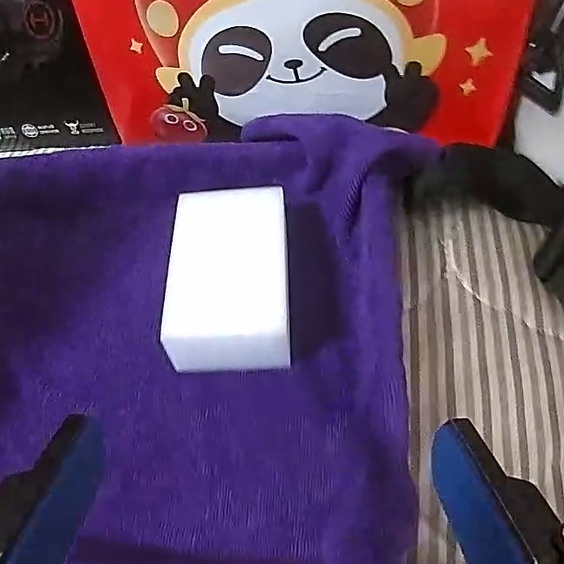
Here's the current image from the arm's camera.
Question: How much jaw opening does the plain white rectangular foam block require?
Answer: Something like 5 centimetres.

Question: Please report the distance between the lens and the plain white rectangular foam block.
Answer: 21 centimetres, roughly.

